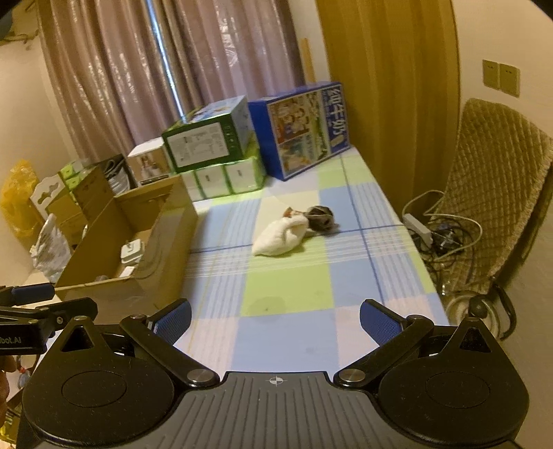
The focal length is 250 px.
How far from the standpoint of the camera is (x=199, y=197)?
71.5cm

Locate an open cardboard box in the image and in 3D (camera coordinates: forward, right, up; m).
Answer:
(162, 262), at (0.413, -0.193, -0.040)

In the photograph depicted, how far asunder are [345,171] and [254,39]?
1.201 meters

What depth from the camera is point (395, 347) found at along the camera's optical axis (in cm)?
6.8

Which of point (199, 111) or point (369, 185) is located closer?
point (369, 185)

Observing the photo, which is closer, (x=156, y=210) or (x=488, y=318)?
(x=488, y=318)

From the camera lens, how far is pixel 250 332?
0.370 metres

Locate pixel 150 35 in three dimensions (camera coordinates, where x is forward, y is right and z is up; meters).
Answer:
(1.105, -0.787, 1.285)

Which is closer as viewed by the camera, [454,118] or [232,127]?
[232,127]

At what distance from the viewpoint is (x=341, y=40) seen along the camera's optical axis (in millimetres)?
602

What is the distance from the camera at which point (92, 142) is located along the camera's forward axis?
1.594m

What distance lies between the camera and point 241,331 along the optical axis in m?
0.375

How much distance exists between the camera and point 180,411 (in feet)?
0.142

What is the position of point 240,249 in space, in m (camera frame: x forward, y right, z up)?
(0.525, -0.073, -0.022)

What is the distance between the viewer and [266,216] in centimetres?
59.2

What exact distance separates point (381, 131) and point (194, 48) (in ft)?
4.069

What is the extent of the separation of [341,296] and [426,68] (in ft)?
2.707

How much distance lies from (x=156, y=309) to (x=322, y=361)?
258 mm
